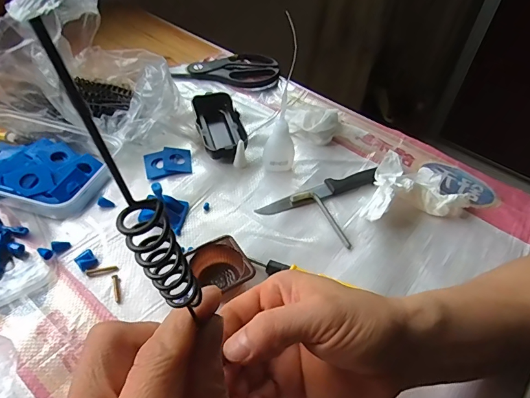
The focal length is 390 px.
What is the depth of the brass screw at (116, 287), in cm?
34.5
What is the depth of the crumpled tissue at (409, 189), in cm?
42.1
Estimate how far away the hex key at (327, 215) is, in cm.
40.5
